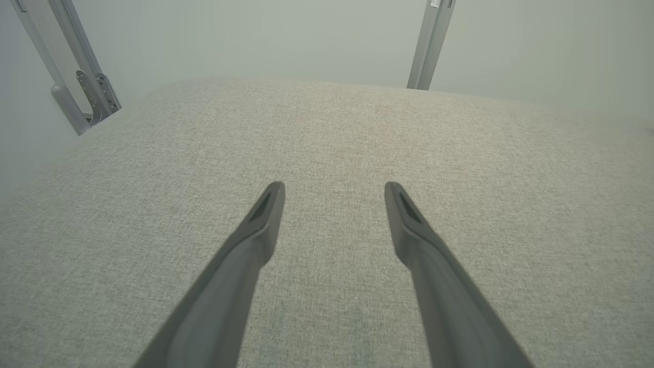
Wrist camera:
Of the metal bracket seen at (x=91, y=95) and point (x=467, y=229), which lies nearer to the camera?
Point (x=467, y=229)
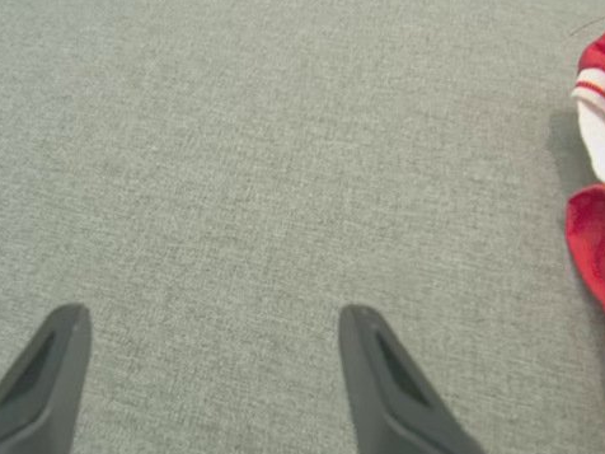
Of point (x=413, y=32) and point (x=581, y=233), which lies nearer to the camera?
Point (x=581, y=233)
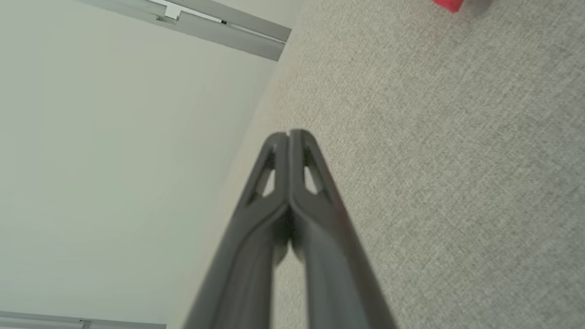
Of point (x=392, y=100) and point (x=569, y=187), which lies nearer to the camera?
Point (x=569, y=187)
